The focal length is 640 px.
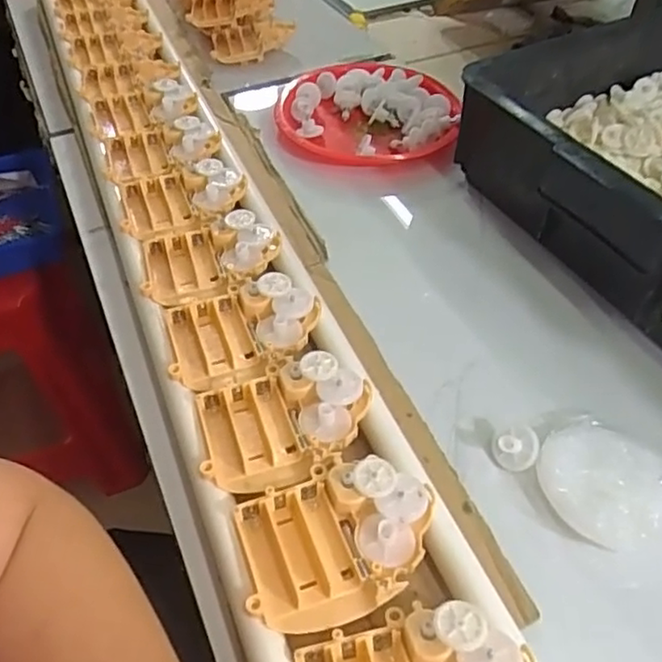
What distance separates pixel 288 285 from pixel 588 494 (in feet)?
0.706

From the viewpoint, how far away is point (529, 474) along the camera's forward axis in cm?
39.1

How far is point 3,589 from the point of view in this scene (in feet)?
0.879

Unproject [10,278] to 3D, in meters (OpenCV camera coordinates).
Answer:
(-0.493, -0.081, 0.957)

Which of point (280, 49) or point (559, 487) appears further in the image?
point (280, 49)

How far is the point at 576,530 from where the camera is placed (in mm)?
373

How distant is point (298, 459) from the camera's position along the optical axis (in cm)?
36.5

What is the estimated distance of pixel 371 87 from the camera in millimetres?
646

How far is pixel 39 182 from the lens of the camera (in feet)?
3.500

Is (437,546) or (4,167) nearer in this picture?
(437,546)

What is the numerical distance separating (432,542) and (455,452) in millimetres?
78

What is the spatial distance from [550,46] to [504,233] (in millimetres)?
169

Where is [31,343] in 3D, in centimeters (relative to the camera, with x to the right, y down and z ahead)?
(-47.1, 2.0, 98.6)

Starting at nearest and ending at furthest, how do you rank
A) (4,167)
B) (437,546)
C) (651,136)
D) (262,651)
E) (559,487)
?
1. (262,651)
2. (437,546)
3. (559,487)
4. (651,136)
5. (4,167)

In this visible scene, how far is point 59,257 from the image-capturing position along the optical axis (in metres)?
0.959

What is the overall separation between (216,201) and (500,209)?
24.0cm

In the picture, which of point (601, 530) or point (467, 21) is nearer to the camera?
point (601, 530)

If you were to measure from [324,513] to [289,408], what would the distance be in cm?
6.6

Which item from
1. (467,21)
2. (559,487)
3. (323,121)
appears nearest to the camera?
(559,487)

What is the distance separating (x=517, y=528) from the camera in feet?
1.252

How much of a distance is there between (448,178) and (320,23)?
0.423 meters

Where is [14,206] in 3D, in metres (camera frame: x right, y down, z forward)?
(-0.534, -0.210, 1.044)

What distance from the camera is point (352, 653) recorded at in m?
0.311
